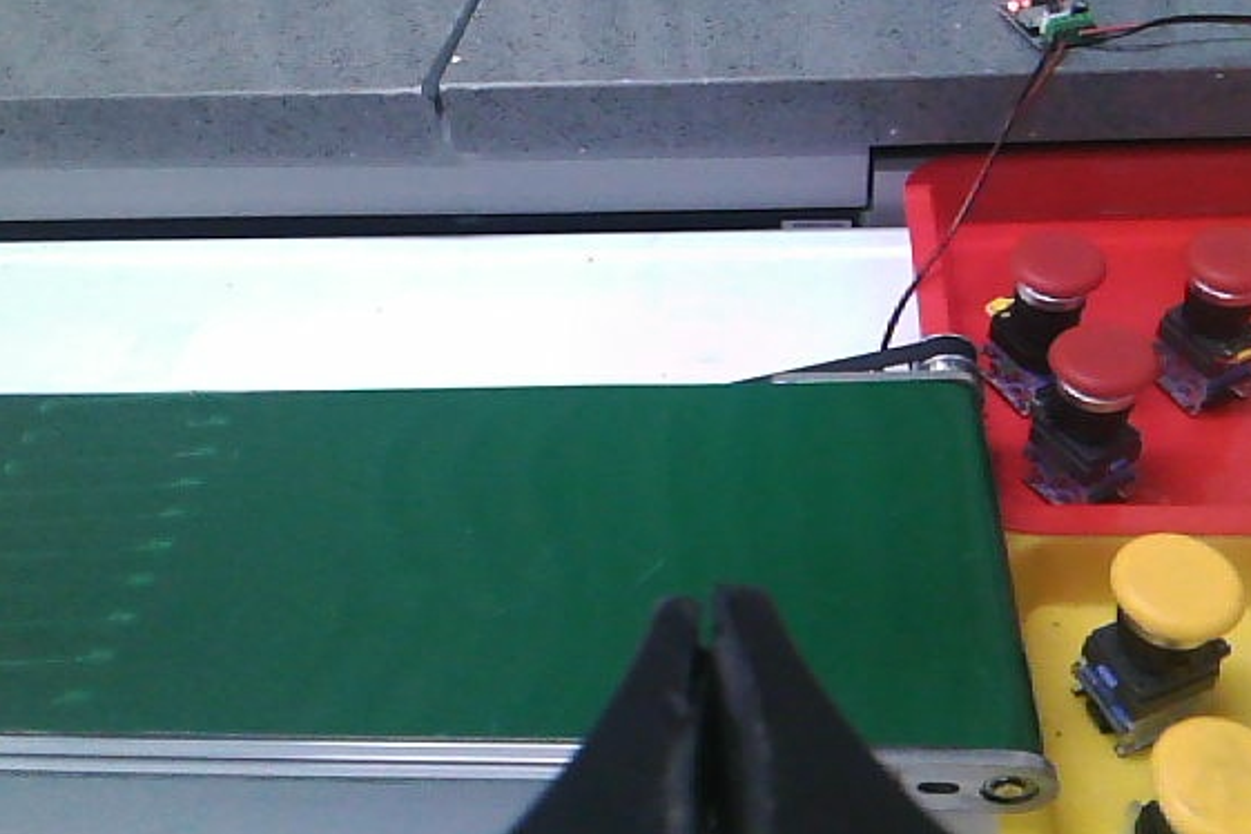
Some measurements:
> Where, right or left, would the red cap at (1055,262) be in a left-right mirrored copy of the picture?
Left
> In a depth map coloured red for near and blue for far, would the yellow button at (1229,790) be bluer than the red cap at (1055,262)?
No
> Turn the image upside down: which of the yellow button at (1229,790) or the red cap at (1055,262) would now appear higher?
The yellow button
> Where would the yellow button at (1229,790) land, top or bottom, once the image is given a quarter-turn counterclockwise?
Top
